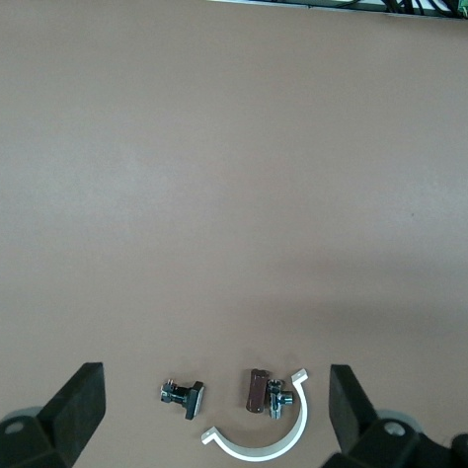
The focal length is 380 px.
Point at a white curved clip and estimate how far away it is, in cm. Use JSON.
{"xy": [252, 454], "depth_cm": 61.4}
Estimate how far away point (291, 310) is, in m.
0.618
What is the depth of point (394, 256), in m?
0.617
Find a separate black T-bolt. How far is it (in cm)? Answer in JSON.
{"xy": [189, 397], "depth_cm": 59.6}
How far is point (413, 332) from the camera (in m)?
0.625
